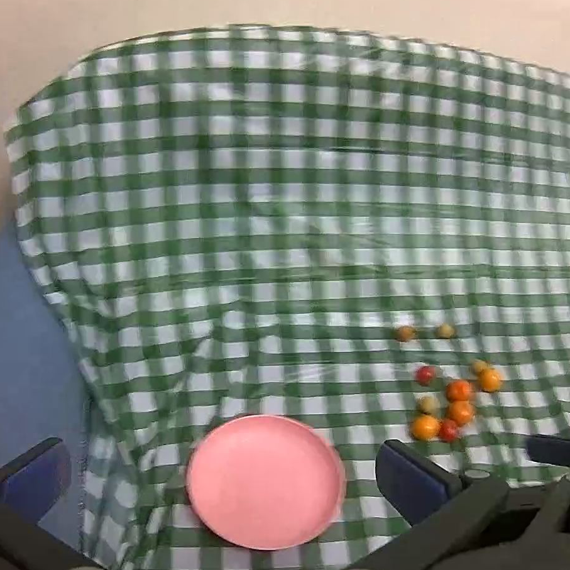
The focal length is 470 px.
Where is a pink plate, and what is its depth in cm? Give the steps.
Location: (264, 481)
Endpoints: (186, 482), (344, 482)
Apparent span = 344 − 186 = 158 px
True span ≈ 20.1 cm
Depth = focal length × true span / apparent span = 470 × 20.1 / 158 = 59.8 cm
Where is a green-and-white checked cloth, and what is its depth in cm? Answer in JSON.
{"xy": [240, 203], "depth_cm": 77.1}
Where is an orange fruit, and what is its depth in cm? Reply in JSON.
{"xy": [425, 425], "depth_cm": 62.3}
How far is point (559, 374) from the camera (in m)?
0.68
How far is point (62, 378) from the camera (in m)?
0.55
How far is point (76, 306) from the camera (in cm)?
63.0
